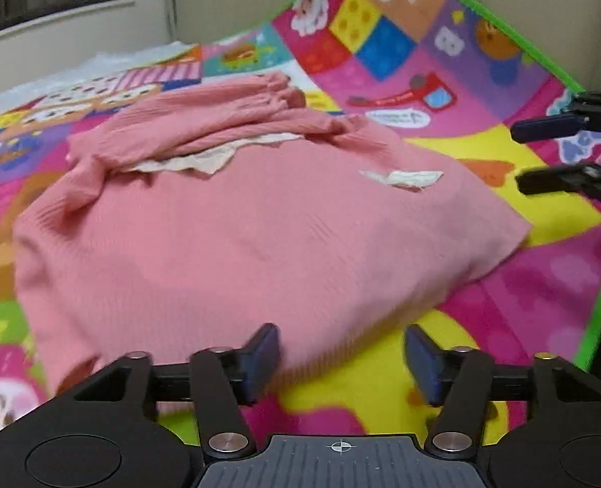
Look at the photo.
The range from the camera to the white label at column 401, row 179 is 10.3 inches.
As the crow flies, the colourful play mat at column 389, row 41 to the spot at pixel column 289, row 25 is 11.4 inches.
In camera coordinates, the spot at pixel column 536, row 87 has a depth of 15.3 inches.
